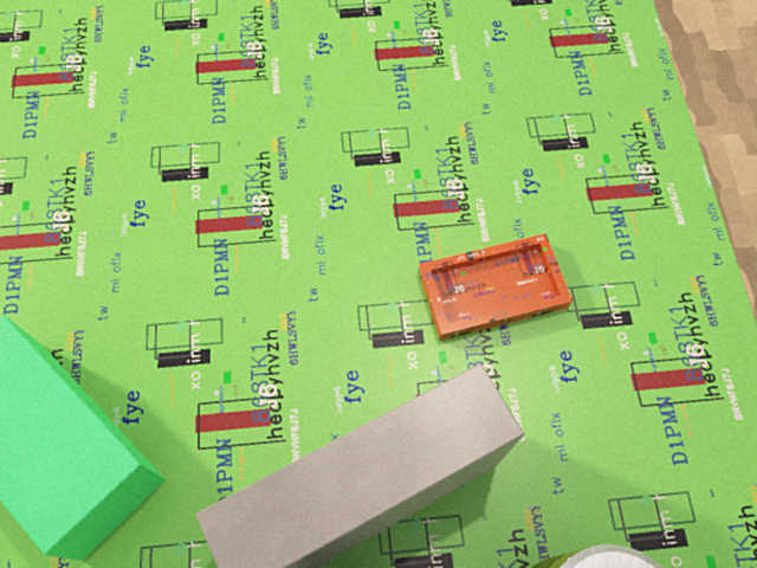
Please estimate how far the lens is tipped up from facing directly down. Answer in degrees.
23 deg
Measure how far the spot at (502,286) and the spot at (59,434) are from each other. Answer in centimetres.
31.9 cm
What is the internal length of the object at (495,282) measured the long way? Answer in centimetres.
8.7 cm
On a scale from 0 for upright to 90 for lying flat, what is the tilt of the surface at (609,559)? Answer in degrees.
90 deg
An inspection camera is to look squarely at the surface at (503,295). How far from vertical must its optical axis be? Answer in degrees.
0 deg
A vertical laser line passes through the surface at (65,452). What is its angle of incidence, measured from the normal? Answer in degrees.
0 deg
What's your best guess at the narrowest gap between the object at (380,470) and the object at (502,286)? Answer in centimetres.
5.2 cm
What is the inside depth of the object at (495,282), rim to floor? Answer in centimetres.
0.8 cm
